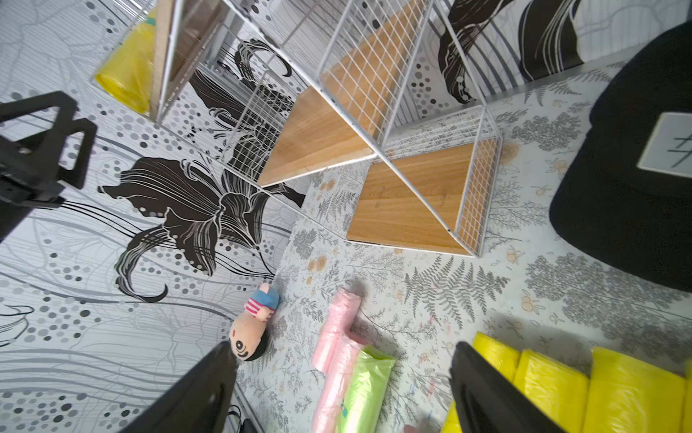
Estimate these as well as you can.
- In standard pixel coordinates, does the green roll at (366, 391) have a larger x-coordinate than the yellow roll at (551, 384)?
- No.
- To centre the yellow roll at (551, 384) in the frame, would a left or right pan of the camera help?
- Right.
